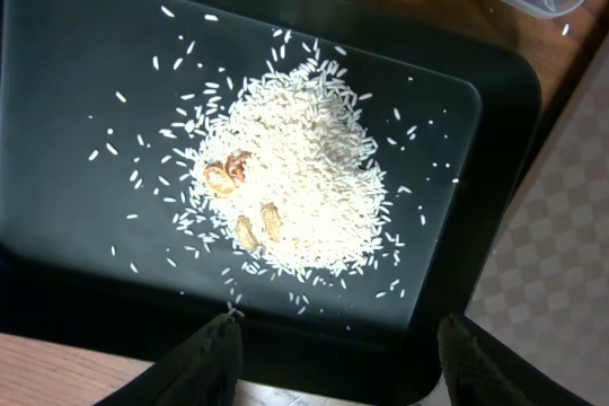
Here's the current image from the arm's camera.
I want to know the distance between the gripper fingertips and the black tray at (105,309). Estimated at 17.0 centimeters.
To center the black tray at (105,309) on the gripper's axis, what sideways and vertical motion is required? Move the gripper 12.9 centimeters left and 7.0 centimeters down.
